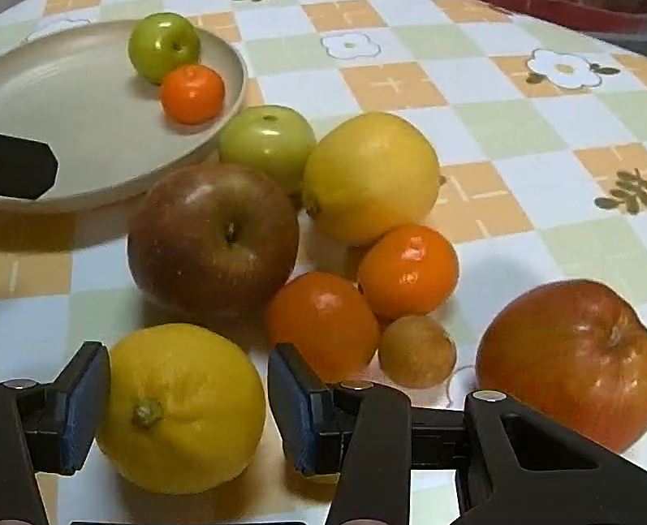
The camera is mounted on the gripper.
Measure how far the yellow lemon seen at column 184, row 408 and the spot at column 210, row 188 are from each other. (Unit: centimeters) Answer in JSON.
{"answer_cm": 10.5}

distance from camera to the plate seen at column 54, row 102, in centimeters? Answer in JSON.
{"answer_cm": 35.2}

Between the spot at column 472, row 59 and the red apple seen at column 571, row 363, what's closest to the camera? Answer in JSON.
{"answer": "red apple seen at column 571, row 363"}

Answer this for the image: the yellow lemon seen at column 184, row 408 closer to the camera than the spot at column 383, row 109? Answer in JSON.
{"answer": true}

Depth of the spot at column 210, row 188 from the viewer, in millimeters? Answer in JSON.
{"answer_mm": 217}

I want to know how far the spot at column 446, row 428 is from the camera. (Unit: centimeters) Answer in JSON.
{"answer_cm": 9.6}

